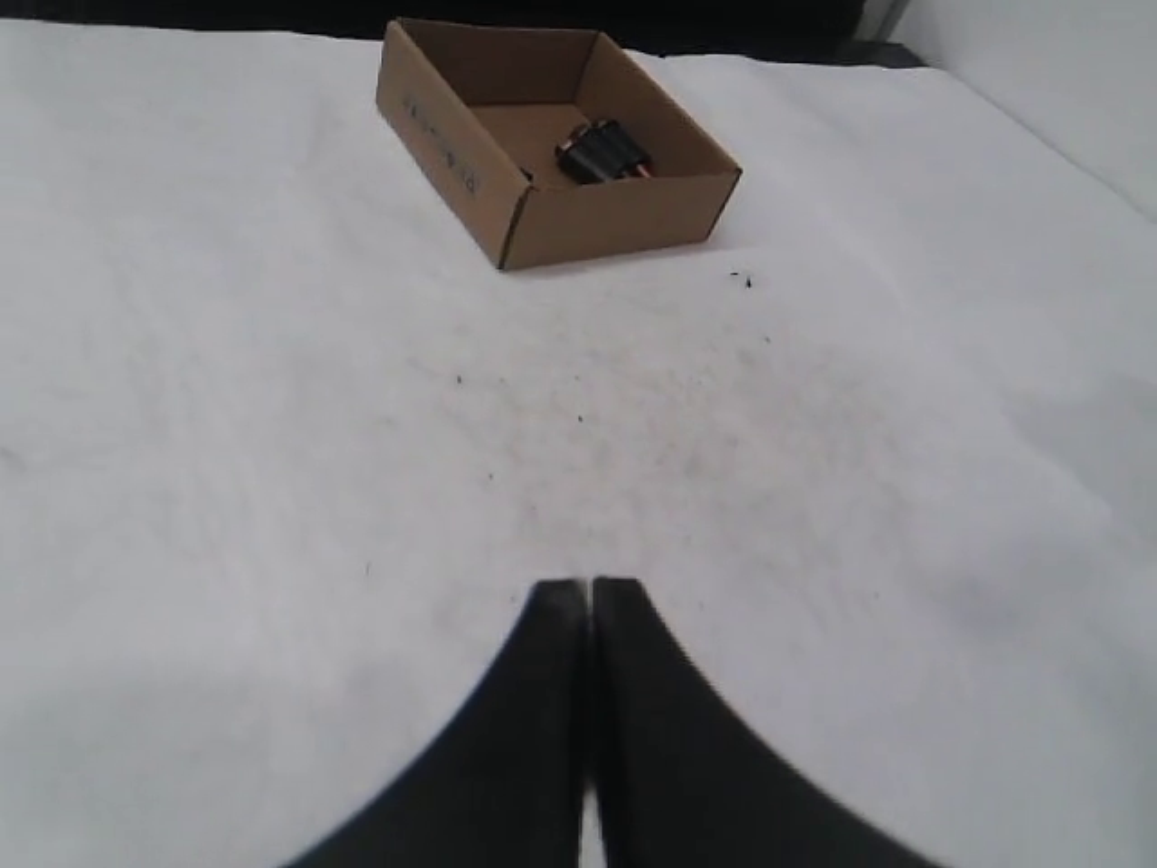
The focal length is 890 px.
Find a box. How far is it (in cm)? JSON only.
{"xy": [499, 179], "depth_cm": 42.7}
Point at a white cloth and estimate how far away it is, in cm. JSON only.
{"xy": [870, 462], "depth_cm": 42.6}
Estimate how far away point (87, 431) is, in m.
0.31
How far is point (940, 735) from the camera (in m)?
0.33
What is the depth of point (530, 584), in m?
0.32
